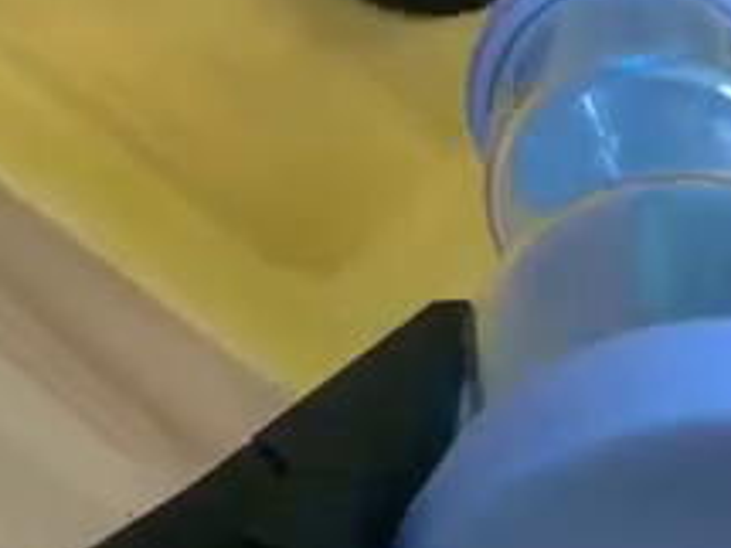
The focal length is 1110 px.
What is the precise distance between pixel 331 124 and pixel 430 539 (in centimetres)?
25.5

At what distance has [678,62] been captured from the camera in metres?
0.12

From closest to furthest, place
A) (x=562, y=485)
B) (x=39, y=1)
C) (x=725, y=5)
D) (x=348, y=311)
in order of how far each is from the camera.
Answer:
(x=562, y=485) → (x=725, y=5) → (x=39, y=1) → (x=348, y=311)

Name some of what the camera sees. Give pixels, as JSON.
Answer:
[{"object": "lavender-capped hourglass", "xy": [634, 185]}]

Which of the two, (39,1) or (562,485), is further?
(39,1)

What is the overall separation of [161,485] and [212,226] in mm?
77

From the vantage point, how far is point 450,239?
0.33m

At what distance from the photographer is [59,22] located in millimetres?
303

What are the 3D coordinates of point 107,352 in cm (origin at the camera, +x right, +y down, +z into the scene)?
(-6.9, 2.0, 32.9)

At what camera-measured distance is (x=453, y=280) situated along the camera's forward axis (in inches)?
13.09

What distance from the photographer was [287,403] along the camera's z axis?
338 mm

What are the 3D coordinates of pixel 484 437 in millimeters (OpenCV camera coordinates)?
(8, 10, 70)

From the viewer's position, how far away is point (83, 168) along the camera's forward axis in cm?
31.5

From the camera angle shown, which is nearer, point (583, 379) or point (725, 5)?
point (583, 379)

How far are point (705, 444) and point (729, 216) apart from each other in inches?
1.03

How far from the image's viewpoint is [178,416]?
1.101ft

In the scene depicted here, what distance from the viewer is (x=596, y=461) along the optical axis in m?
0.07

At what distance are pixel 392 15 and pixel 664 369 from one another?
256mm
